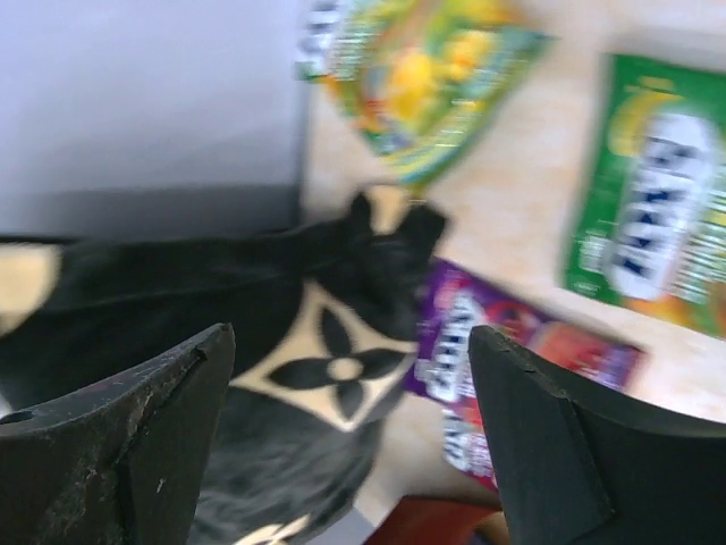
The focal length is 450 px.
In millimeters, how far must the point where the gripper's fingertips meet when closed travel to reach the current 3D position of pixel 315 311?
205

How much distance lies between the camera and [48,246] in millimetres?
268

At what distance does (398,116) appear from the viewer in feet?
0.927

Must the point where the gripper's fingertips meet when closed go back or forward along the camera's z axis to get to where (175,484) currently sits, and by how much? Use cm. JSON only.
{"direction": "back", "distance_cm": 4.5}

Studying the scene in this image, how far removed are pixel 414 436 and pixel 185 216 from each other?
1.140 feet

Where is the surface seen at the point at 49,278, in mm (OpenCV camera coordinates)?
(-190, 2, 267)

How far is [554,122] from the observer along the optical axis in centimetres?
25.0

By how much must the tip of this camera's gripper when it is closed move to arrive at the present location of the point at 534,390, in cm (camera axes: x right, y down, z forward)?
(4.2, 0.5, -5.0)

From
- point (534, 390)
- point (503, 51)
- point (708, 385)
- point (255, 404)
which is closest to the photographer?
point (534, 390)

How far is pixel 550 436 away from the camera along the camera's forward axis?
0.091 metres

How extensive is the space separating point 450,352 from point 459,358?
0.010 m

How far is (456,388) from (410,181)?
17.0 centimetres

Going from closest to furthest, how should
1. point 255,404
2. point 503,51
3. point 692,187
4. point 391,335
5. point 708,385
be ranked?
point 692,187, point 503,51, point 708,385, point 255,404, point 391,335

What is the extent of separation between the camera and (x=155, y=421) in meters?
0.094

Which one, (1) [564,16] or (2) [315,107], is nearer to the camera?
(1) [564,16]

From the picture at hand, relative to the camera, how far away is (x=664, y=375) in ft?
0.920

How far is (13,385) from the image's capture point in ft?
0.897

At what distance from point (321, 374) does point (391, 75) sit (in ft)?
0.711

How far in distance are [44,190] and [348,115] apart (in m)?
0.211

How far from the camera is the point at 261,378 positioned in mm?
326

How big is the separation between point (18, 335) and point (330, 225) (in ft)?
0.769

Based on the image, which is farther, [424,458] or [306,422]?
[424,458]

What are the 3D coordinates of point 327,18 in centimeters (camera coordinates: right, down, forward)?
(-2.5, -17.9, 30.7)

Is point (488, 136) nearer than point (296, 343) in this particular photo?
Yes

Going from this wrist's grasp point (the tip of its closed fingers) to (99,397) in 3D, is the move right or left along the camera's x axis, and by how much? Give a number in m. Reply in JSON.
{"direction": "left", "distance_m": 0.048}

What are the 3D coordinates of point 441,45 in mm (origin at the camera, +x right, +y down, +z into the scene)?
(43, -127, 243)

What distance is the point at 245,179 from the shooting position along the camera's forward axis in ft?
1.350
